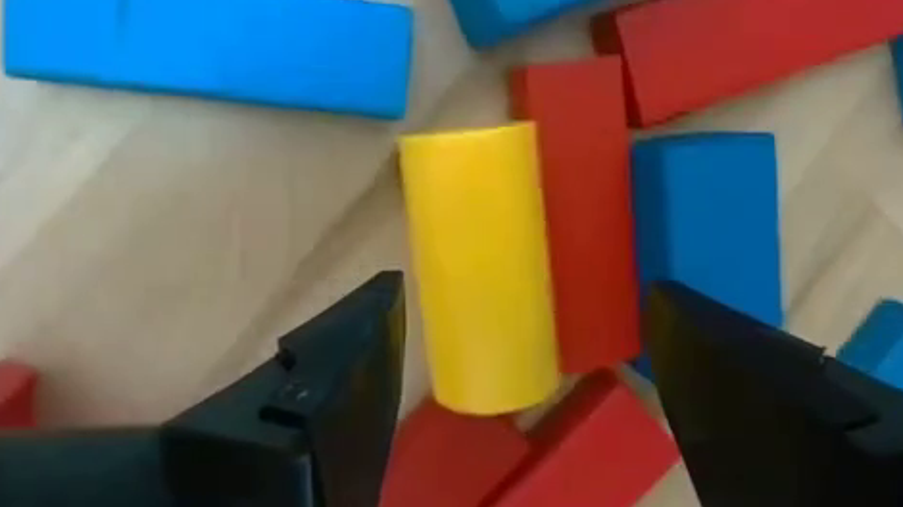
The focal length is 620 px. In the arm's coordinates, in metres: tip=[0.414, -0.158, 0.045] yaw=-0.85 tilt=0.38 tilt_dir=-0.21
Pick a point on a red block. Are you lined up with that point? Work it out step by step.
Red block: pixel (586, 196)
Where the gripper would land: (492, 284)
Offset right in the picture ≈ 0.026 m
Offset up in the picture ≈ 0.016 m
Picture right, in the arm's axes = (cos(yaw), sin(yaw)) = (cos(-0.85), sin(-0.85)) = (0.660, -0.751)
Picture up, in the arm's axes = (-sin(yaw), cos(yaw)) = (0.751, 0.660)
Move = offset right × picture right + offset up × picture up = 0.026 × (0.660, -0.751) + 0.016 × (0.751, 0.660) = (0.029, -0.009) m
New position = tip + move = (0.414, -0.158) + (0.029, -0.009) = (0.443, -0.167) m
Distance to move = √(0.029² + (-0.009)²) = 0.030 m
Lined up (within 0.02 m)? 0.030 ≥ 0.02, so no
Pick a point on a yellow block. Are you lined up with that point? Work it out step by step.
Yellow block: pixel (477, 262)
Where the gripper would land: (492, 284)
Offset right in the picture ≈ -0.004 m
Offset up in the picture ≈ 0.005 m
Picture right, in the arm's axes = (cos(yaw), sin(yaw)) = (cos(-0.85), sin(-0.85)) = (0.660, -0.751)
Picture up, in the arm's axes = (-sin(yaw), cos(yaw)) = (0.751, 0.660)
Move = offset right × picture right + offset up × picture up = -0.004 × (0.660, -0.751) + 0.005 × (0.751, 0.660) = (0.001, 0.006) m
New position = tip + move = (0.414, -0.158) + (0.001, 0.006) = (0.415, -0.152) m
Distance to move = √(0.001² + 0.006²) = 0.006 m
Lined up (within 0.02 m)? 0.006 < 0.02, so yes
